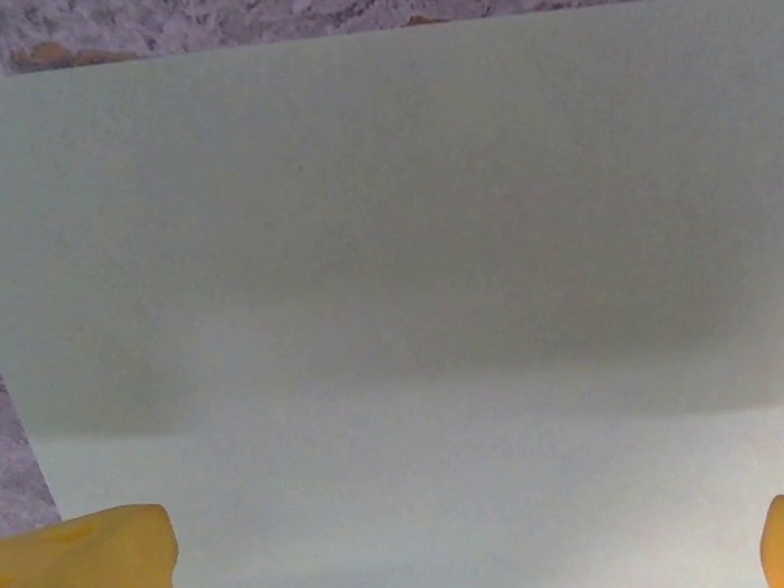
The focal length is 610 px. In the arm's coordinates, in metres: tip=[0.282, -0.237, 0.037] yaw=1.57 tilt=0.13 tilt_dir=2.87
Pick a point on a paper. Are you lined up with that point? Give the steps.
Paper: pixel (467, 325)
Where the gripper would land: (460, 456)
Gap right in the picture ≈ 0.002 m
Gap up in the picture ≈ 0.027 m
Picture right, in the arm's axes = (cos(yaw), sin(yaw)) = (cos(1.57), sin(1.57)) = (0.001, 1.000)
Picture up, in the arm's axes = (-sin(yaw), cos(yaw)) = (-1.000, 0.001)
Move = gap right · picture right + gap up · picture up = 0.002 · (0.001, 1.000) + 0.027 · (-1.000, 0.001) = (-0.027, 0.002) m
Target = tip + move = (0.282, -0.237) + (-0.027, 0.002) = (0.255, -0.235) m
Length of the move = √((-0.027)² + 0.002²) = 0.027 m
Lined up (within 0.02 m)? 0.027 ≥ 0.02, so no
